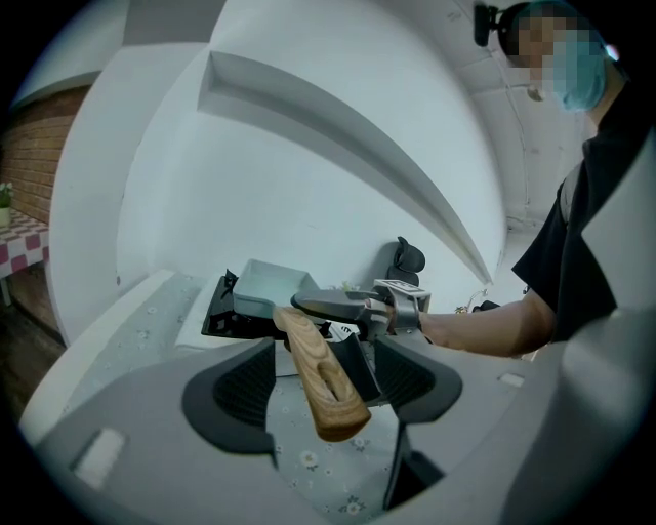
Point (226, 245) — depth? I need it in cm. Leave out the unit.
48.8

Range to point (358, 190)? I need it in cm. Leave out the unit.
65.3

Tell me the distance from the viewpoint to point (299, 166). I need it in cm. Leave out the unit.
52.7

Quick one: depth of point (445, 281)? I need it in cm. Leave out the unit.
125.3

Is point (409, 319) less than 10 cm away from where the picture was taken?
Nope.

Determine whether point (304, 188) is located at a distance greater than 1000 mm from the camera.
Nope.

